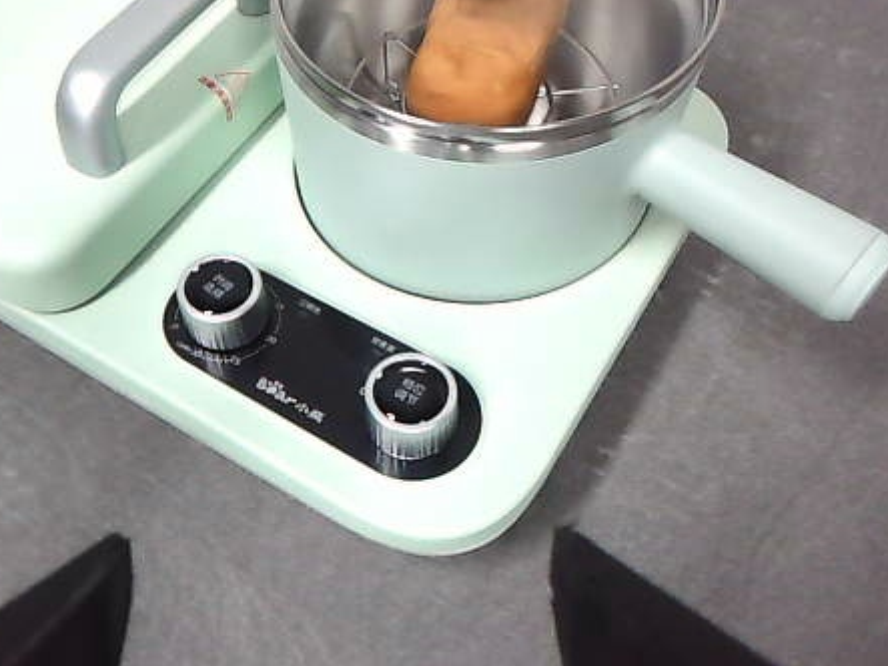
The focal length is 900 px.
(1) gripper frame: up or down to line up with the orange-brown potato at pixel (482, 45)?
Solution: You'd move up.
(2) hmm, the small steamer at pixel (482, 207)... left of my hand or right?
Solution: Hmm, right.
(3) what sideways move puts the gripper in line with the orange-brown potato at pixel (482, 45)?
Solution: Around 5.0 cm to the right.
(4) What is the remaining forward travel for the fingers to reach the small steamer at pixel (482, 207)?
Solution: About 19.8 cm, forward only.
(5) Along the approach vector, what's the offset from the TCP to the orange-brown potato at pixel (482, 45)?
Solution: Roughly 23.1 cm.
